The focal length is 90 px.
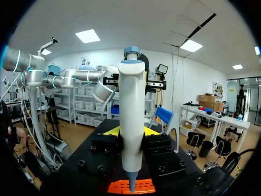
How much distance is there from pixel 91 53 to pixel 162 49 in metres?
2.54

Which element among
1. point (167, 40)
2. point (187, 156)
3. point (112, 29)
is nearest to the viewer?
point (187, 156)

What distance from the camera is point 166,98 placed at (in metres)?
2.76

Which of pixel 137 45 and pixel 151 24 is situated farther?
pixel 137 45

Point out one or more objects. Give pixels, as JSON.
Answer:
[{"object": "pipette", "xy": [131, 118]}]

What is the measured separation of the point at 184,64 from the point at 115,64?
102.06 inches

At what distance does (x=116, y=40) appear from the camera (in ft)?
7.20

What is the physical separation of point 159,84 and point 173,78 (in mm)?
2963

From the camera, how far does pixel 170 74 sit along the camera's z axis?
2742mm

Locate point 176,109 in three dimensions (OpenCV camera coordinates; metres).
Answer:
(1.589, 0.497, 2.787)

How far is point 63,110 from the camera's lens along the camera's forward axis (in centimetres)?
232.1

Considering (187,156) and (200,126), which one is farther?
(200,126)

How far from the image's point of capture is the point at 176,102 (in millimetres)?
2780

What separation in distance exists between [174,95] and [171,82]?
17.75 inches

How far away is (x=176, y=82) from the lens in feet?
9.05

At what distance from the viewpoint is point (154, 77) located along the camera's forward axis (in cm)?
221.2

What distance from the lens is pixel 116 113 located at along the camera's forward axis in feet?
7.10

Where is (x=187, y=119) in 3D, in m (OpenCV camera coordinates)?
(2.191, 0.946, 2.790)
